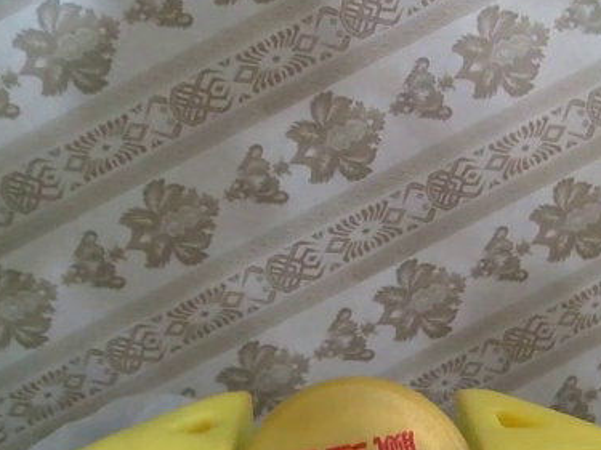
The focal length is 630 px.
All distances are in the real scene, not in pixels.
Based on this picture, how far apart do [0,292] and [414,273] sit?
1.000ft

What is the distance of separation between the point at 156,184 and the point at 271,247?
0.311 ft

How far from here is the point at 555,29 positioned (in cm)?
43.4

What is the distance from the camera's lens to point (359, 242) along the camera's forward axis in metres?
0.470

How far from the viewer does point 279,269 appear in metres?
0.474

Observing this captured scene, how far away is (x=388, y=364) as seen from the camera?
1.620ft

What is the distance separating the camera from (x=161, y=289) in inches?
18.71

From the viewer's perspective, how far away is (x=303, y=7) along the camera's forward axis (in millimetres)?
428

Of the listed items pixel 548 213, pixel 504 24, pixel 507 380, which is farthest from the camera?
pixel 507 380

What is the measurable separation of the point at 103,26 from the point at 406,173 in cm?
23.6

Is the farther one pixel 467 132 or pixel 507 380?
pixel 507 380

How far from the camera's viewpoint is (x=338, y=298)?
480 mm

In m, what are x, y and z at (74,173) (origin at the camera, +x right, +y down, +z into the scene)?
(-0.160, -0.037, 0.453)

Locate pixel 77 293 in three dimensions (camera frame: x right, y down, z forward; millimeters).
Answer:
(-163, 50, 475)

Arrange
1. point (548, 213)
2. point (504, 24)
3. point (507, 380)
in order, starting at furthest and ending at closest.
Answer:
point (507, 380) > point (548, 213) > point (504, 24)

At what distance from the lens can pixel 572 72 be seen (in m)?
0.441

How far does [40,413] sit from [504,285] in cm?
36.7

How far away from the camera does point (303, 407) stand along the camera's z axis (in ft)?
0.262

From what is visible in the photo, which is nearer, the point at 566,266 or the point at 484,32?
the point at 484,32

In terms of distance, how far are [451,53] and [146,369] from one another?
0.327 meters

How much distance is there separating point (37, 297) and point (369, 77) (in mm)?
290

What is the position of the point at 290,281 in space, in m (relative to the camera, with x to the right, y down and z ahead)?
(-0.007, 0.042, 0.476)
